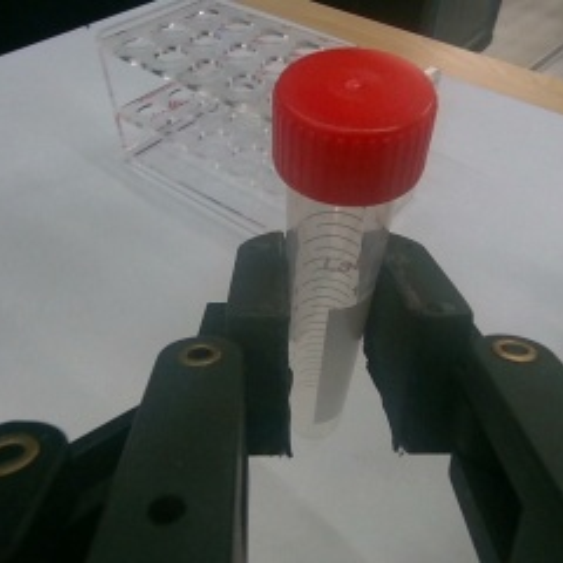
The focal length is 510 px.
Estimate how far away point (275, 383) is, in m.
0.072
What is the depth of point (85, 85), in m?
0.371
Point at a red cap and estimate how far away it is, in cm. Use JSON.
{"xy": [355, 97], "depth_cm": 5.8}
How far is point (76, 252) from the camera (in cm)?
25.4
